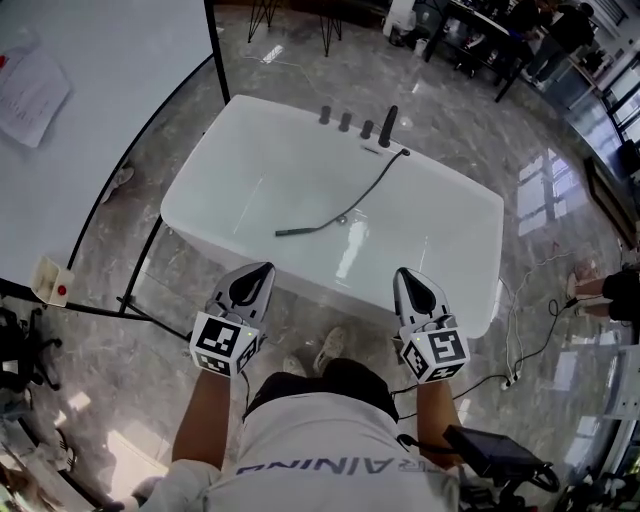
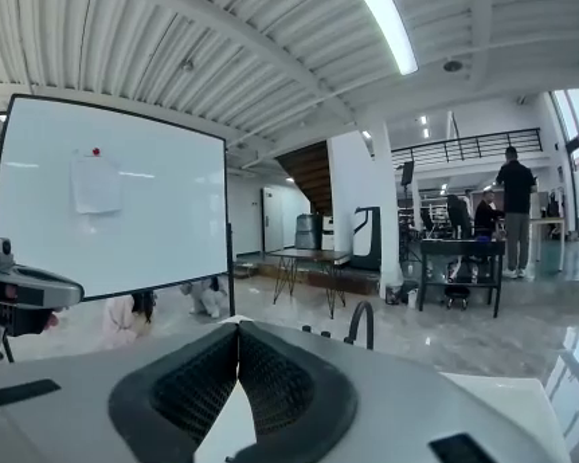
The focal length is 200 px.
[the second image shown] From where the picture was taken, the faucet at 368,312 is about 0.7m away.
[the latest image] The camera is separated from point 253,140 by 3.8m.
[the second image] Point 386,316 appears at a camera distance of 2.4m.
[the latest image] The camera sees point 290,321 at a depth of 2.4m.
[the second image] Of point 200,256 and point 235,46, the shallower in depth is point 200,256.
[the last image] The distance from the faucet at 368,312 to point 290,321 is 1.8m.
